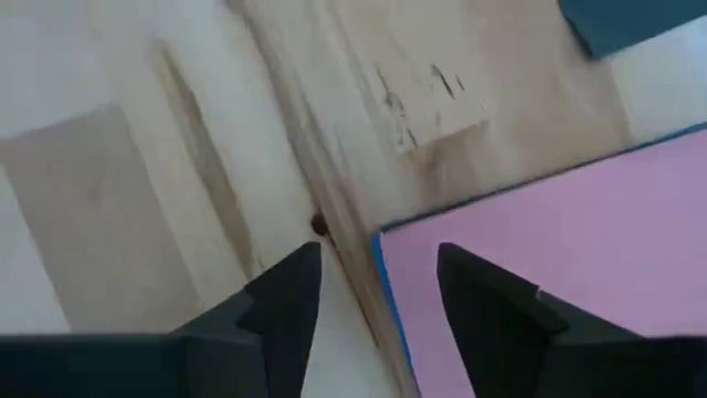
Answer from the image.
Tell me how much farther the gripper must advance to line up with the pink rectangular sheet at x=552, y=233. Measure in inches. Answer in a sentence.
The along-axis distance from the fingertips to the pink rectangular sheet at x=552, y=233 works out to 1.1 inches.
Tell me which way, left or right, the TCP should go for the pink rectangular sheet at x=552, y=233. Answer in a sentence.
In this image, the pink rectangular sheet at x=552, y=233 sits on the gripper's right.
